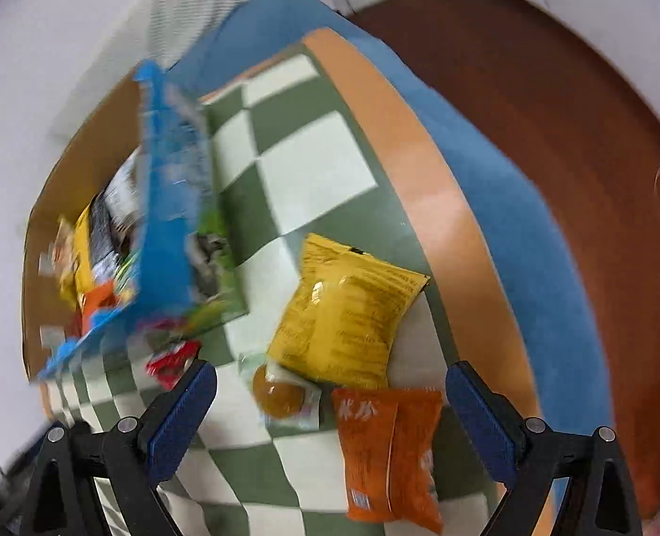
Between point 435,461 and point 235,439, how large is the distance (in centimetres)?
17.0

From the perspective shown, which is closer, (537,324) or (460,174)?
(537,324)

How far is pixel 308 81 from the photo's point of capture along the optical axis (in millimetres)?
247

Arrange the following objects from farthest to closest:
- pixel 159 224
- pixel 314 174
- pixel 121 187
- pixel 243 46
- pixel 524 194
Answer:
pixel 243 46
pixel 121 187
pixel 314 174
pixel 524 194
pixel 159 224

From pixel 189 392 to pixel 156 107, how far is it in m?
0.205

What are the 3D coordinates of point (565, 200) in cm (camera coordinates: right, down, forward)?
(79.9, -24.1, 73.3)

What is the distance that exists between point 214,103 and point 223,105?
21 mm

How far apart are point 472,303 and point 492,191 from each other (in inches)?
2.97

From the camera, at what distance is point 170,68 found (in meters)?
1.099

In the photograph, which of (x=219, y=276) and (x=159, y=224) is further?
(x=219, y=276)

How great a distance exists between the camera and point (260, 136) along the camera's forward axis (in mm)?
240

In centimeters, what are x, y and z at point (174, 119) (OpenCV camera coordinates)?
(-13.0, -12.6, 19.7)

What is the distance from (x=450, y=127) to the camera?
0.192 metres

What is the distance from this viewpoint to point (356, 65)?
22.9 centimetres

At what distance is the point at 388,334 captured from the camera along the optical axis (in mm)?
172

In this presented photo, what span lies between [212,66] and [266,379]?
1.227 metres

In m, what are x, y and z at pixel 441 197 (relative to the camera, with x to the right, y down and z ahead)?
(0.071, -0.046, 0.172)

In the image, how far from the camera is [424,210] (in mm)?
177

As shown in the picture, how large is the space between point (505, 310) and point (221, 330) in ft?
0.703

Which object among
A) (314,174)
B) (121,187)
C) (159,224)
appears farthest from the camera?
(121,187)

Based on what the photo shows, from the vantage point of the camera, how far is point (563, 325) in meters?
0.144

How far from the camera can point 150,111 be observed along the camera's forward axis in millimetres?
160

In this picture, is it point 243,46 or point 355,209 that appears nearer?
point 355,209
